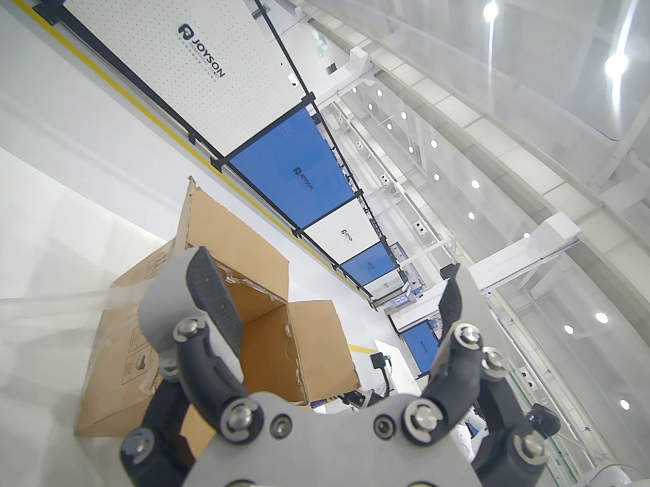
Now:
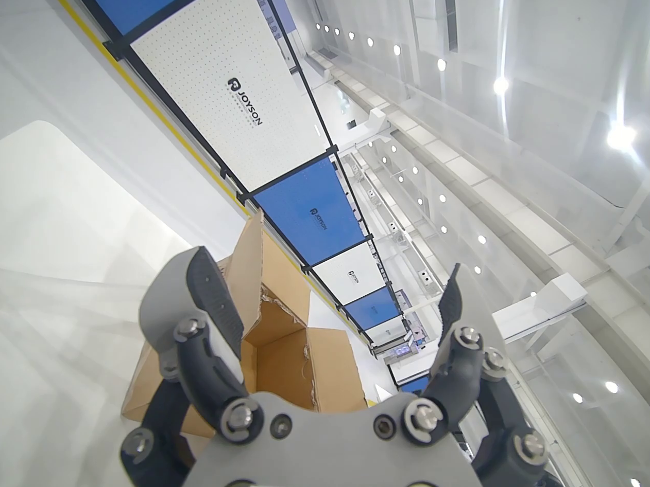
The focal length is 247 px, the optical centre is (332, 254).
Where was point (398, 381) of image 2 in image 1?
[399, 328]
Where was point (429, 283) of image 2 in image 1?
[424, 233]
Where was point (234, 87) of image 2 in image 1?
[186, 35]
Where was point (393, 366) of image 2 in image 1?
[393, 316]
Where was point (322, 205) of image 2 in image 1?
[306, 163]
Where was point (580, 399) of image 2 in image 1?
[571, 331]
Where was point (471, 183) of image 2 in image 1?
[463, 125]
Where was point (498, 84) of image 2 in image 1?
[488, 10]
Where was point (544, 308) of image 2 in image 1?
[537, 248]
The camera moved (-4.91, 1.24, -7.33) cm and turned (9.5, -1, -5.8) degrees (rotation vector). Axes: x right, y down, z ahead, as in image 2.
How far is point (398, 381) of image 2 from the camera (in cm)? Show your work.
In image 1: (399, 328)
Lens distortion: small
With the camera's turn undone = (399, 328) rotated by (-9.5, 1, 5.8) degrees = (398, 383)
Shift in y = 383 - 381 = 2 px, too small to triangulate
Depth ≈ 613.0 cm
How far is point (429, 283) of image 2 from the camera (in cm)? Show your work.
In image 1: (424, 233)
Lens distortion: small
With the camera's turn undone = (424, 233) rotated by (-9.5, 1, 5.8) degrees = (429, 284)
Shift in y = 284 - 283 = 1 px, too small to triangulate
Depth ≈ 715.6 cm
